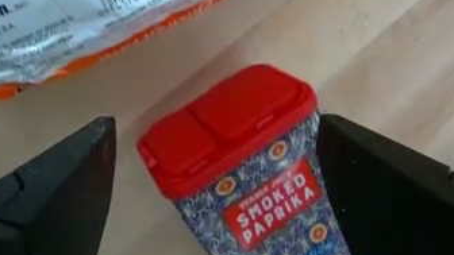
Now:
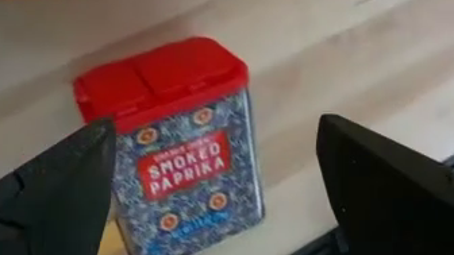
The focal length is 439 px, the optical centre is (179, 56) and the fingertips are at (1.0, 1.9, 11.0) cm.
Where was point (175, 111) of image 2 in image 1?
[248, 153]
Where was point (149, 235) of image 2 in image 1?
out of view
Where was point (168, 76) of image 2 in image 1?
[230, 117]
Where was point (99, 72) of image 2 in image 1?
[158, 128]
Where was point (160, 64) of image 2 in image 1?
[218, 105]
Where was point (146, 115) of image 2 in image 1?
[219, 165]
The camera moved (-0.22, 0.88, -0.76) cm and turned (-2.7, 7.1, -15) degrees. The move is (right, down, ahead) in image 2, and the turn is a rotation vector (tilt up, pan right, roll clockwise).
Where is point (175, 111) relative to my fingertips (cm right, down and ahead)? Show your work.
In image 1: (248, 153)
Lens distortion: small
With the camera's turn undone = (248, 153) rotated by (2.7, -7.1, 15) degrees = (169, 138)
Parallax in y = 138 - 111 = 27 px
Pixels from centre = 138 - 56 = 82 px
Depth = (focal length * move down - pixels from centre * move ahead) / parallax = (439 * 0.88 - 82 * (-0.76)) / 27 = (386.32 - (-62.32)) / 27 = 448.64 / 27 = 16.6 cm
Right of the camera = (x - centre x) * depth / focal length = (175 - 179) * 16.6 / 439 = -0.2 cm
Down from the camera = (y - centre y) * depth / focal length = (111 - 56) * 16.6 / 439 = 2.1 cm
Offset = (right, down, depth) - fingertips = (-0.2, 2.1, 16.6) - (1.0, 1.9, 11.0) = (-1.2, 0.2, 5.6) cm
If I closed now, would that point be between the fingertips? no
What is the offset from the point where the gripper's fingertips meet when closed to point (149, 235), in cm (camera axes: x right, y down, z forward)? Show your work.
In image 1: out of view, so can't triangulate
Depth ~ 17.8 cm
Right of the camera = (x - centre x) * depth / focal length = (149 - 179) * 17.8 / 439 = -1.2 cm
Down from the camera = (y - centre y) * depth / focal length = (235 - 56) * 17.8 / 439 = 7.3 cm
Offset = (right, down, depth) - fingertips = (-1.2, 7.3, 17.8) - (1.0, 1.9, 11.0) = (-2.2, 5.4, 6.8) cm
If I closed now, would that point be between the fingertips? no
